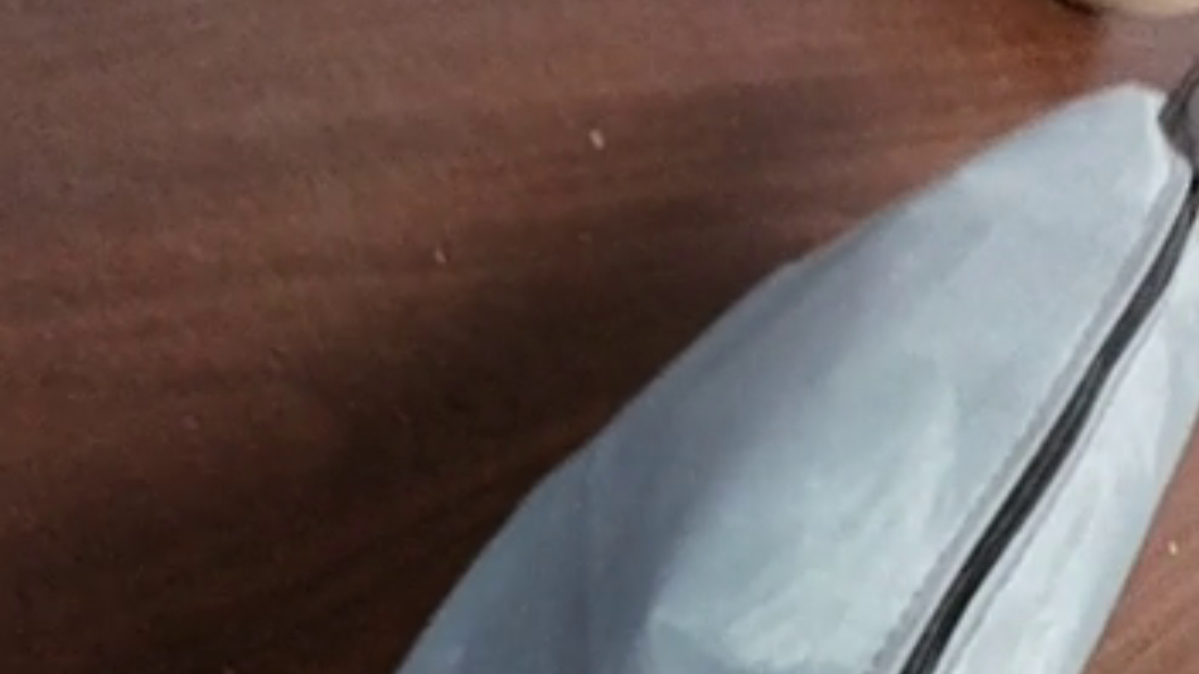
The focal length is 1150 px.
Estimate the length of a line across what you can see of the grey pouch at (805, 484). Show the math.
Actual size ≈ 8.1 cm
Opposite edges: (646, 392), (1088, 648)
Size in the image = √((1088 − 646)² + (648 − 392)²) = 511 px
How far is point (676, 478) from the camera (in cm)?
15.8
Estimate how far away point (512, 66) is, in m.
0.27
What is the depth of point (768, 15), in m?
0.32
